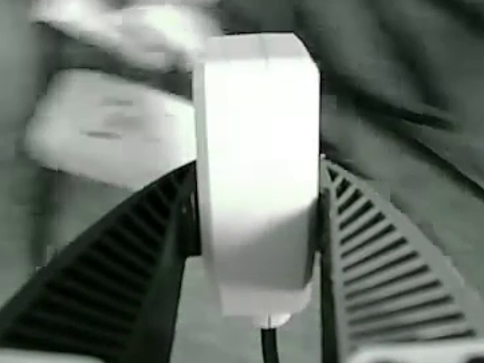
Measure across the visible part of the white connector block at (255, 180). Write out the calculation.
Physical size ≈ 2.3 cm
Edge pixels: (197, 180), (318, 180)
Size in pixels = 318 − 197 = 121 px
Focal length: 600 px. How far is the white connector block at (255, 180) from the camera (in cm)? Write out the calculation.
Depth = focal length × physical size ÷ size in pixels = 600 × 2.3 ÷ 121 = 11.4 cm
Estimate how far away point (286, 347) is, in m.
0.242
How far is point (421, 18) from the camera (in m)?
0.192
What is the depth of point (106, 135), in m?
0.191
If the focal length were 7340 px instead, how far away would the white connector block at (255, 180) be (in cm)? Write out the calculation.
Depth = focal length × physical size ÷ size in pixels = 7340 × 2.3 ÷ 121 = 139.5 cm
